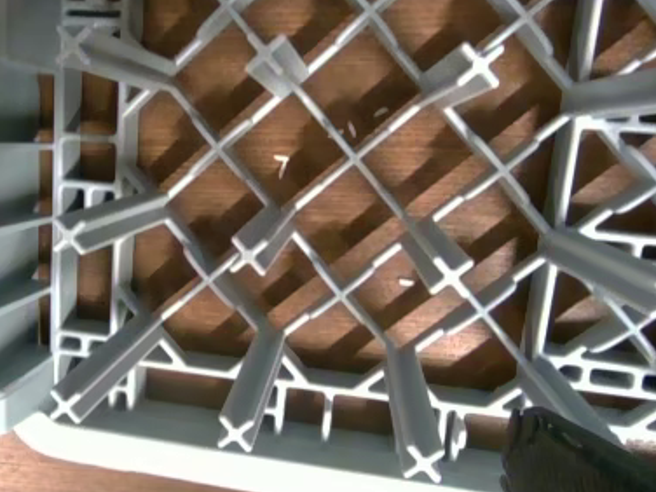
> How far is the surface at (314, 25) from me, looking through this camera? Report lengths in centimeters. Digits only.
23.0
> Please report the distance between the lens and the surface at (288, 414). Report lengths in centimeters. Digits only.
25.4
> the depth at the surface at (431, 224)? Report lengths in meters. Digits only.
0.209
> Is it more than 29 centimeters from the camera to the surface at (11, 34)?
No.
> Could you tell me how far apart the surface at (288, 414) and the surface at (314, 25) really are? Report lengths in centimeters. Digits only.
16.7
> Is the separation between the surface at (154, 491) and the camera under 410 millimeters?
Yes.
